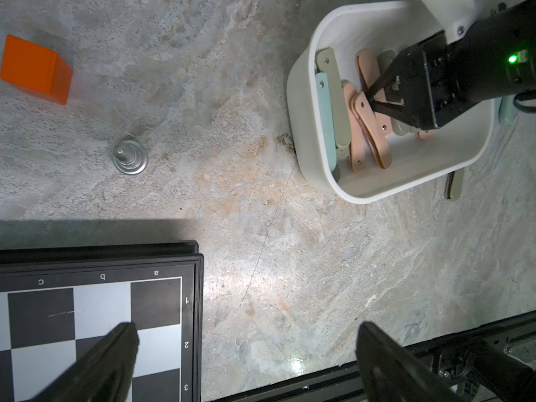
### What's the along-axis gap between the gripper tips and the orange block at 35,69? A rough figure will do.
12 centimetres

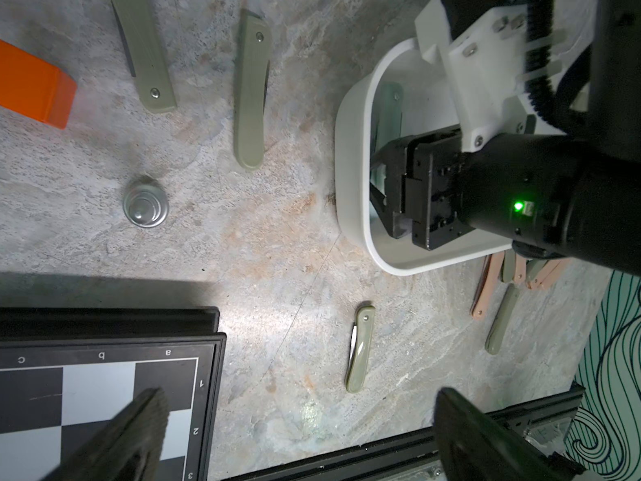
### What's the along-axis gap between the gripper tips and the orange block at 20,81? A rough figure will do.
10 centimetres

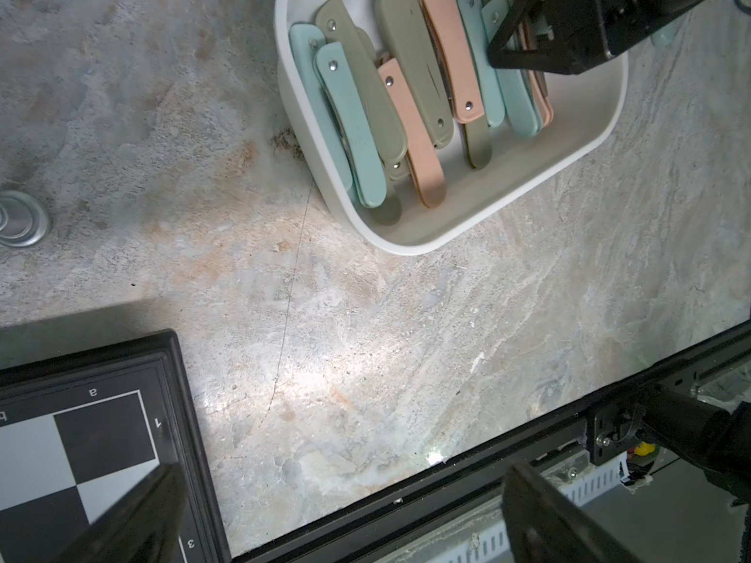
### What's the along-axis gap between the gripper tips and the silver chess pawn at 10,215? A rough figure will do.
10 centimetres

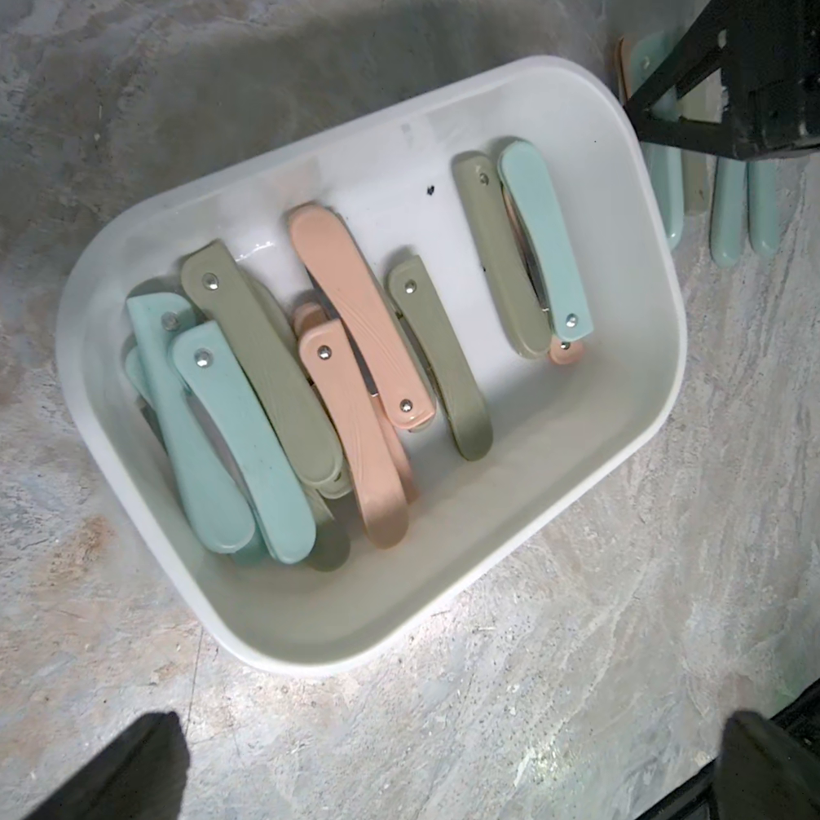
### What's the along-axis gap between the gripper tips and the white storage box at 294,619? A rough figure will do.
10 centimetres

